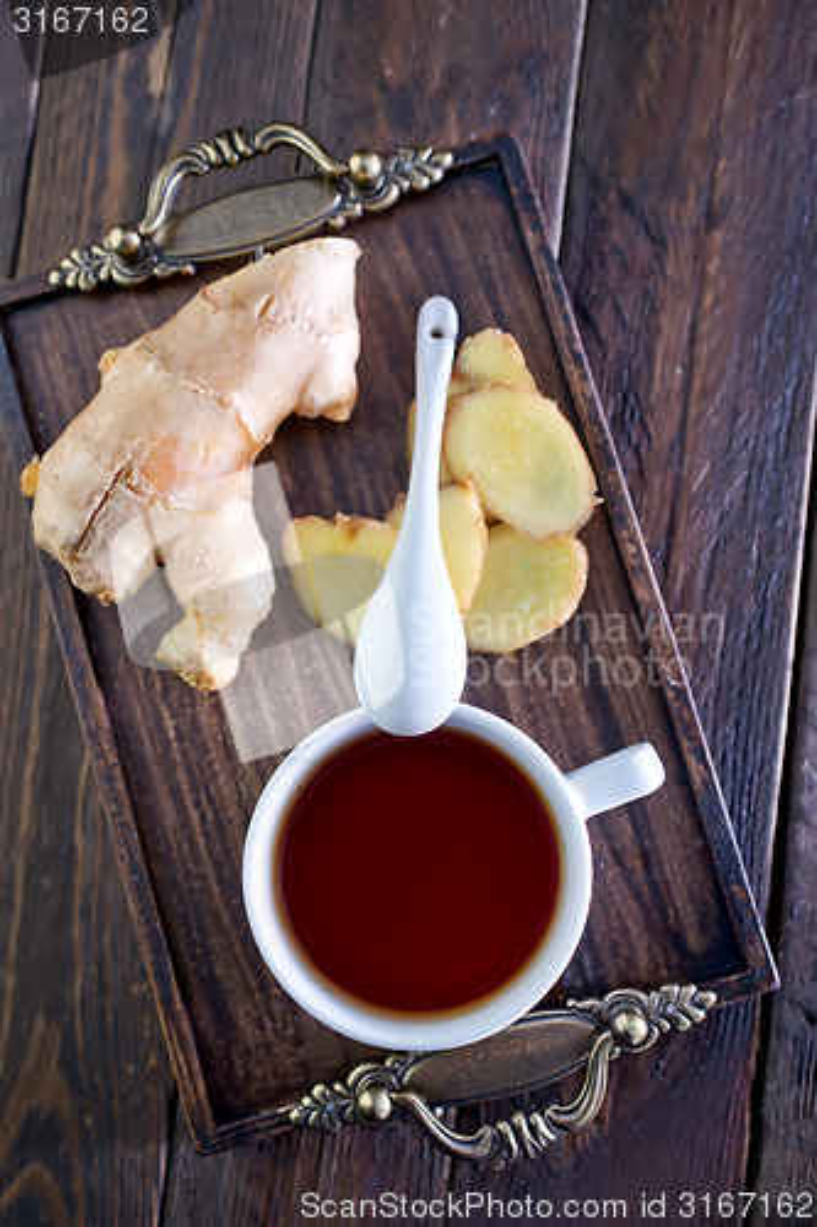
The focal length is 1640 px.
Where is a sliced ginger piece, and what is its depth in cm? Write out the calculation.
Pixel: (479, 374)
Edge pixels: (410, 460), (513, 337)
Apparent size = √((513 - 410)² + (460 - 337)²) = 160 px
Real size ≈ 4.8 cm
Depth = focal length × real size / apparent size = 1640 × 4.8 / 160 = 49.2 cm
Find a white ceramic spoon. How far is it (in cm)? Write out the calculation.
Pixel: (418, 573)
Edge pixels: (403, 734), (437, 298)
Apparent size = √((437 - 403)² + (734 - 298)²) = 437 px
Real size ≈ 11.0 cm
Depth = focal length × real size / apparent size = 1640 × 11.0 / 437 = 41.3 cm
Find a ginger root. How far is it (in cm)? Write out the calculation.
Pixel: (199, 445)
Edge pixels: (116, 602), (317, 239)
Apparent size = √((317 - 116)² + (602 - 239)²) = 415 px
Real size ≈ 11.9 cm
Depth = focal length × real size / apparent size = 1640 × 11.9 / 415 = 47.0 cm
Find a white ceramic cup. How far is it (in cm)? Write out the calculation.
Pixel: (558, 936)
Edge pixels: (263, 955), (661, 784)
Apparent size = √((661 - 263)² + (955 - 784)²) = 433 px
Real size ≈ 11.4 cm
Depth = focal length × real size / apparent size = 1640 × 11.4 / 433 = 43.2 cm
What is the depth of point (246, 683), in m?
0.486
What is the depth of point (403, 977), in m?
0.443
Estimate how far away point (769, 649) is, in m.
0.523
